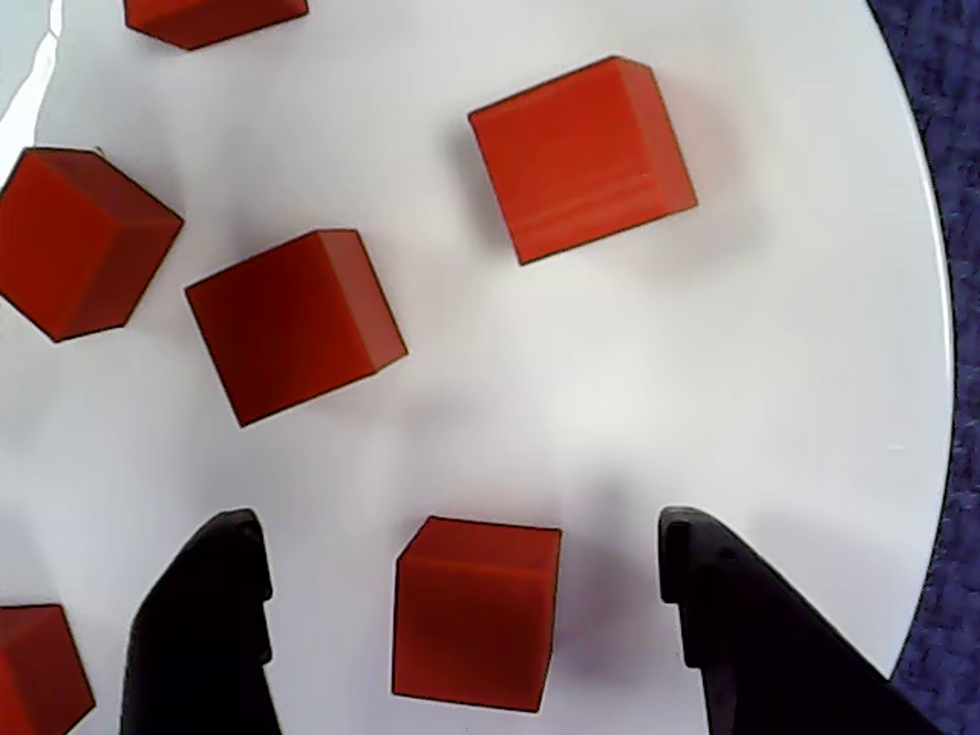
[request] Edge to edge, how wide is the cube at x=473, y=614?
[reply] 2.3 cm
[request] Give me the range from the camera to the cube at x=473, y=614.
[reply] 11.4 cm
